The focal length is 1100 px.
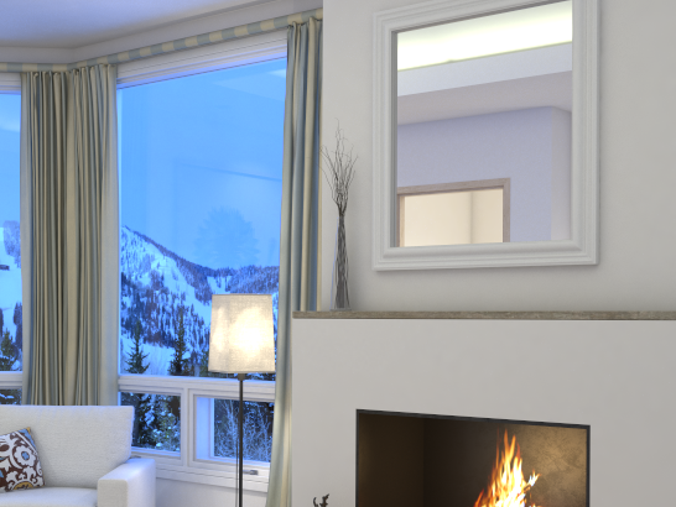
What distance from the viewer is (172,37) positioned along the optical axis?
17.2ft

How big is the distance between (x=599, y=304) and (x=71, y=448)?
95.8 inches

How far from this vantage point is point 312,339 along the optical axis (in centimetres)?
407

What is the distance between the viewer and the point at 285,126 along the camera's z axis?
4714 mm

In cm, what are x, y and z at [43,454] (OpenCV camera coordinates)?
(-130, 89, 473)

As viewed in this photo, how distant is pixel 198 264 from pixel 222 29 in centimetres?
109

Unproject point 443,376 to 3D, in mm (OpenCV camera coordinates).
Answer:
(357, 419, 3743)

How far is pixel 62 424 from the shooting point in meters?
4.78

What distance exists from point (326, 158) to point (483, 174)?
68 centimetres

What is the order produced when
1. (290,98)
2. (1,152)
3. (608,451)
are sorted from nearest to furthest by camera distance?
(608,451)
(290,98)
(1,152)

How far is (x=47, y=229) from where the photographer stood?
5.56 meters

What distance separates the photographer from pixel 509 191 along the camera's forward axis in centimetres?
374

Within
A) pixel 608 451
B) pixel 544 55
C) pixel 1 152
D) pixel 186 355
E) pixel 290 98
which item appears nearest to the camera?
pixel 608 451

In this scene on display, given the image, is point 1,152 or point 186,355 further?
point 1,152

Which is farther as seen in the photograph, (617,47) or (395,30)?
(395,30)

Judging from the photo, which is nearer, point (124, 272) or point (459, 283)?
point (459, 283)

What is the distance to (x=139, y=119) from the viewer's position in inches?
215

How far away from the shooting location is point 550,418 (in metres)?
3.51

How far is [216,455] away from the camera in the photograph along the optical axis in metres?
4.98

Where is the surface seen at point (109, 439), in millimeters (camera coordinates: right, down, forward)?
(-1012, 826, 4765)

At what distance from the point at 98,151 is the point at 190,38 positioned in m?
0.80

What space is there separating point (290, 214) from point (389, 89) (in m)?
0.89

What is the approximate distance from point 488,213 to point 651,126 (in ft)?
1.95
